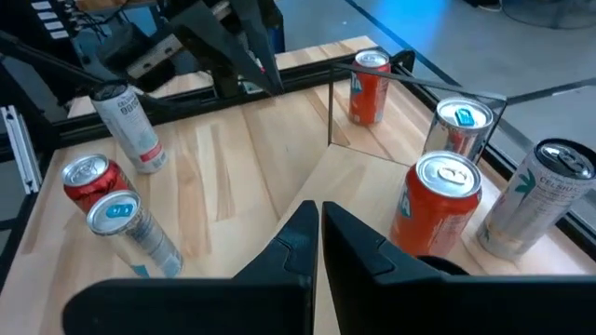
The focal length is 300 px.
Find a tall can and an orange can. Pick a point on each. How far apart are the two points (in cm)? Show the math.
Tall can: at (551, 180), depth ≈ 27.8 cm
Orange can: at (441, 194), depth ≈ 25.0 cm
Gap across the image ≈ 11.6 cm
Depth gap = 27.8 - 25.0 = 2.8 cm
Distance = √(gap across the image² + depth gap²) = √(11.6² + 2.8²) = 11.9 cm
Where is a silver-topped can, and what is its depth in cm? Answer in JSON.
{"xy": [121, 221], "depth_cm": 29.7}
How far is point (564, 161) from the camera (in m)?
0.281
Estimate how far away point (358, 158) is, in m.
0.454
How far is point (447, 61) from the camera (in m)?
2.347
